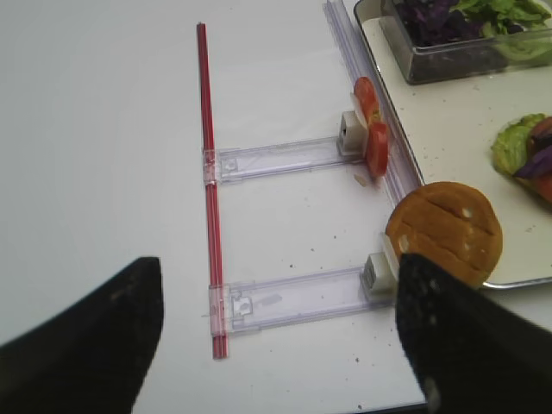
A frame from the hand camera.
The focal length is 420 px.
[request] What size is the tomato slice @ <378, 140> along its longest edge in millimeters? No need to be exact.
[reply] Looks like 47 mm.
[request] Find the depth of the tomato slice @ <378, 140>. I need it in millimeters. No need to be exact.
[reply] Depth: 347 mm.
